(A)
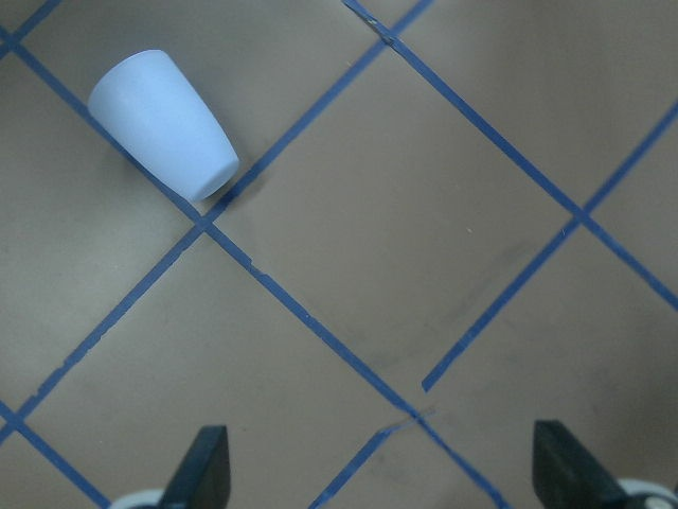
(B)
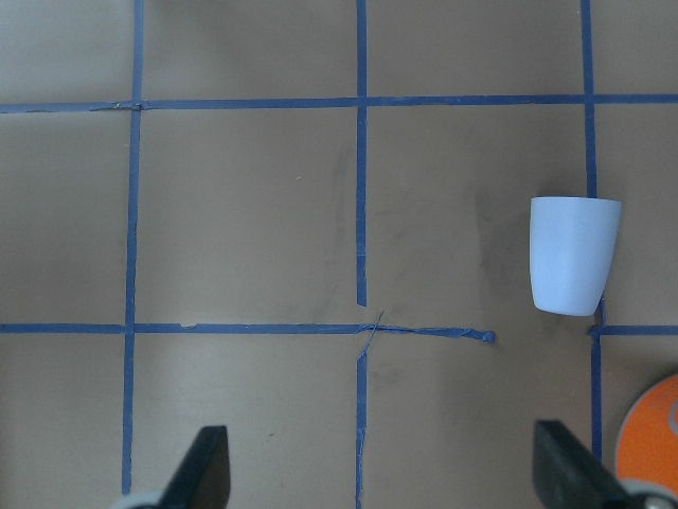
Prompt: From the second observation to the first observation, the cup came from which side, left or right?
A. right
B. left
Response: A

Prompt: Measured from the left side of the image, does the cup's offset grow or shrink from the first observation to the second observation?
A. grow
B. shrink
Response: A

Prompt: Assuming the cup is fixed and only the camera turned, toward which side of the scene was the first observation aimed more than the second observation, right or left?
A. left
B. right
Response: B

